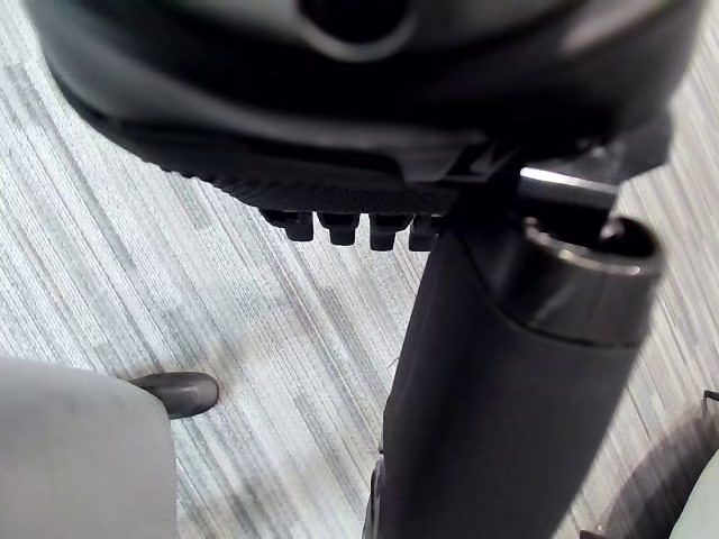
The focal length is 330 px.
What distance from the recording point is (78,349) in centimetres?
46.7

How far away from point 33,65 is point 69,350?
418 millimetres

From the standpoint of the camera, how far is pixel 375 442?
605 millimetres

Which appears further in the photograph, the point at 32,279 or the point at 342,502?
the point at 342,502

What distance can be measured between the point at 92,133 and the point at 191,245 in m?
0.211

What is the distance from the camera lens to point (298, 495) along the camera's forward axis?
550 mm

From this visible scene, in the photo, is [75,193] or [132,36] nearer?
[132,36]

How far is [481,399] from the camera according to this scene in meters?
0.048

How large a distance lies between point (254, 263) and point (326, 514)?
43.7 centimetres

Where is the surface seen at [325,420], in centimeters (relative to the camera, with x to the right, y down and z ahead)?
(-8.3, 22.8, 57.6)

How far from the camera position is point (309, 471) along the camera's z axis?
1.839 feet

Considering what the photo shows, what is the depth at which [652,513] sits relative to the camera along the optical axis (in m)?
0.855

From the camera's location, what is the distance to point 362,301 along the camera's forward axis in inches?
24.37

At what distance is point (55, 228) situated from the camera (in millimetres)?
467

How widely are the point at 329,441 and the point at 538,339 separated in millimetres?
599

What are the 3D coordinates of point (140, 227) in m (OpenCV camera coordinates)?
(-0.349, -0.091, 0.503)

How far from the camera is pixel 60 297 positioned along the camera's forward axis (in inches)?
18.29

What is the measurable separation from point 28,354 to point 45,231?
16.9cm

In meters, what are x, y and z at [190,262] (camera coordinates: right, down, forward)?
(-0.285, -0.040, 0.522)

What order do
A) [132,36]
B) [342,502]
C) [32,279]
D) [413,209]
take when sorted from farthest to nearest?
[342,502]
[32,279]
[413,209]
[132,36]

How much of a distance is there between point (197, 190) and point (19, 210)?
0.227 m

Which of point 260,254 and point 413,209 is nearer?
point 413,209

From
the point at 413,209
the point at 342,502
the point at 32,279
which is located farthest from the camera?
the point at 342,502
